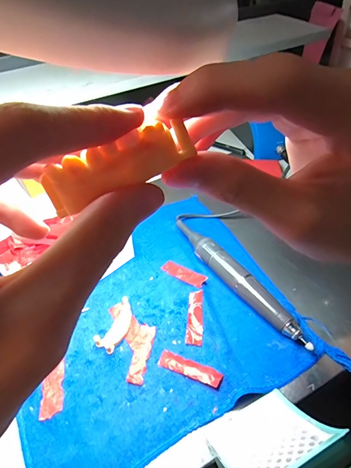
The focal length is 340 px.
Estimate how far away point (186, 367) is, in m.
0.318
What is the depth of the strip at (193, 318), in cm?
35.5
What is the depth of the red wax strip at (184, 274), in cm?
40.2
